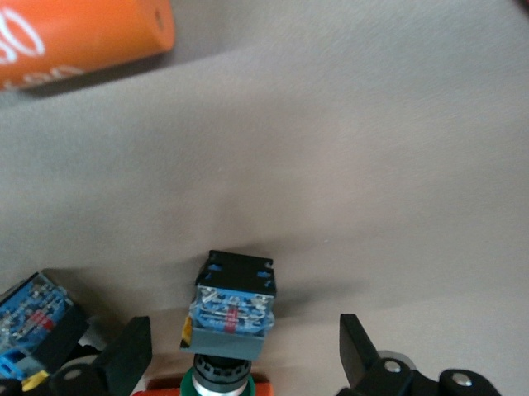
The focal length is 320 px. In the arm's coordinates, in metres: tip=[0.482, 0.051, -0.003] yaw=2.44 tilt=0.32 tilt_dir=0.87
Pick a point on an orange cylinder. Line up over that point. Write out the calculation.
Orange cylinder: pixel (54, 40)
Going straight down, the gripper lands at: (246, 322)
Gap right in the picture ~ -0.047 m
Gap up in the picture ~ 0.130 m
Picture right, in the arm's axes = (cos(yaw), sin(yaw)) = (cos(2.44), sin(2.44)) = (-0.764, 0.645)
Picture up, in the arm's axes = (-sin(yaw), cos(yaw)) = (-0.645, -0.764)
Move = gap right * picture right + gap up * picture up = -0.047 * (-0.764, 0.645) + 0.130 * (-0.645, -0.764) = (-0.048, -0.130) m
New position = tip + move = (0.482, 0.051) + (-0.048, -0.130) = (0.434, -0.079) m
Distance to move = sqrt((-0.048)**2 + (-0.130)**2) = 0.139 m
Already lined up (within 0.02 m)? 0.139 >= 0.02, so no
